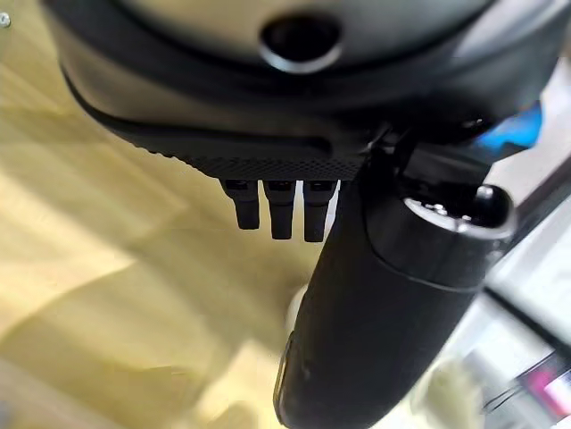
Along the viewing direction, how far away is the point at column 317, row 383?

3 inches

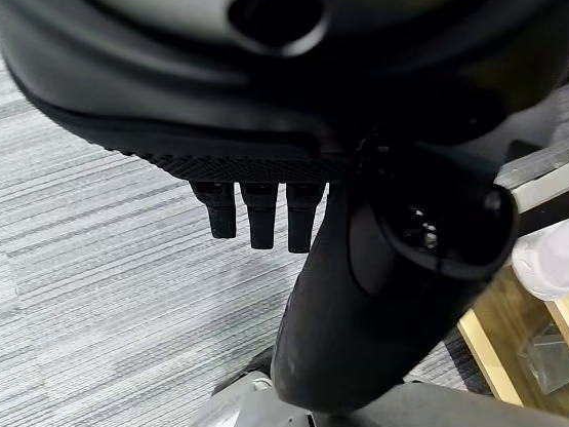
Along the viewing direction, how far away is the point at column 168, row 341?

21 inches

